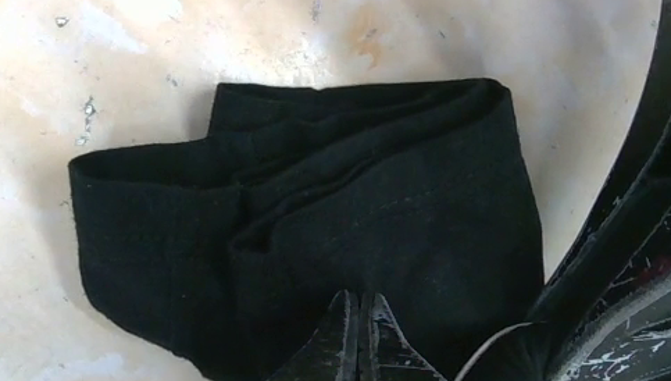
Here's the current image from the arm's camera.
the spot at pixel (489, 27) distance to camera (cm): 17.6
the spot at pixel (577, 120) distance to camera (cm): 18.8
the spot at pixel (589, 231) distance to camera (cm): 14.6
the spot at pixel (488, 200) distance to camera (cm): 16.0
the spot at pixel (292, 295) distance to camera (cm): 14.1
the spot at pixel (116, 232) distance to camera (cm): 13.6
